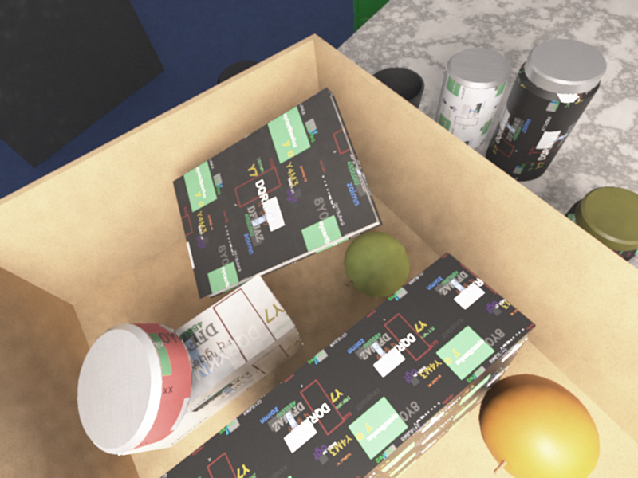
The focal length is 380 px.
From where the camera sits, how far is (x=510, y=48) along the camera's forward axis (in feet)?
2.050

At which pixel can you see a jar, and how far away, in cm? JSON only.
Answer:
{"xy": [545, 106], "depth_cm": 38.7}

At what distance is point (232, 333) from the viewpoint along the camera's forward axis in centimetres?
32.0

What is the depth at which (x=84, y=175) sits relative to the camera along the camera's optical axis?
357 mm

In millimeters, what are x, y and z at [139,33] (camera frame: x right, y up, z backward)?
(-896, 1023, -1883)

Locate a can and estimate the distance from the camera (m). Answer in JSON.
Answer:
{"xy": [134, 386], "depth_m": 0.249}

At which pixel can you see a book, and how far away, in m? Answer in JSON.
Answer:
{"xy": [274, 197], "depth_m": 0.331}

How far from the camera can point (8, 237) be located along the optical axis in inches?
13.92

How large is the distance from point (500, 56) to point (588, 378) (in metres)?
0.363

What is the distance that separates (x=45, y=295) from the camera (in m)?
0.413

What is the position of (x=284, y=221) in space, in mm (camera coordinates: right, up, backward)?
(-30, 15, -324)

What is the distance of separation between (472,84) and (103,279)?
19.54 inches

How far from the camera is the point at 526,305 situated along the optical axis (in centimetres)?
35.7

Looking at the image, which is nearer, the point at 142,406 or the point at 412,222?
the point at 142,406

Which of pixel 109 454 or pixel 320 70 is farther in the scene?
pixel 320 70

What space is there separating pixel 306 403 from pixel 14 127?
6.742 feet

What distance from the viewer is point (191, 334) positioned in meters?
0.321

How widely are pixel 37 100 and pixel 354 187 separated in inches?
77.22

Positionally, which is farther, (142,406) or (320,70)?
(320,70)

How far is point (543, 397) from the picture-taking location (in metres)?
0.235
